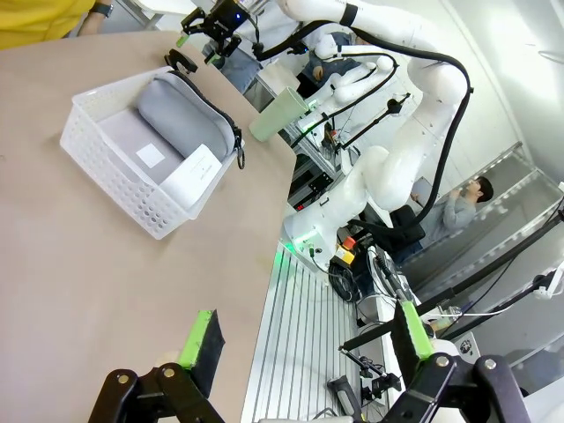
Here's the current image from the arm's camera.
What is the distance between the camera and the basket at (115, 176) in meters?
0.35
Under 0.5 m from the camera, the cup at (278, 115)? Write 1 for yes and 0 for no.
0
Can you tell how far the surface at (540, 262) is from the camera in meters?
2.07
